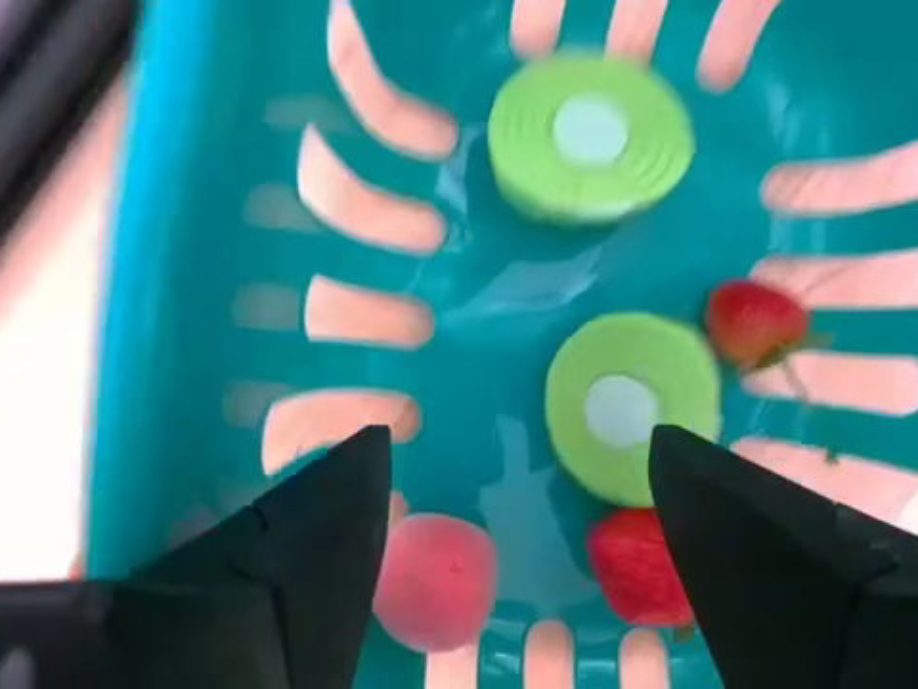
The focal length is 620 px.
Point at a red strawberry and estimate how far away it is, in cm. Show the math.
Location: (628, 548)
Edge pixels: (614, 514), (655, 625)
Size in the image = √((655 - 614)² + (625 - 514)²) = 118 px
Real size ≈ 2.6 cm
Depth = focal length · real size / size in the image = 620 · 2.6 / 118 = 13.7 cm
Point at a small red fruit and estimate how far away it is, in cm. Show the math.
Location: (756, 316)
Edge pixels: (758, 282), (758, 368)
Size in the image = 368 - 282 = 86 px
Real size ≈ 2.3 cm
Depth = focal length · real size / size in the image = 620 · 2.3 / 86 = 16.6 cm
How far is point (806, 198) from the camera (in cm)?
17.2
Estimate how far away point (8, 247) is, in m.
0.160
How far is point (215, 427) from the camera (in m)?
0.094
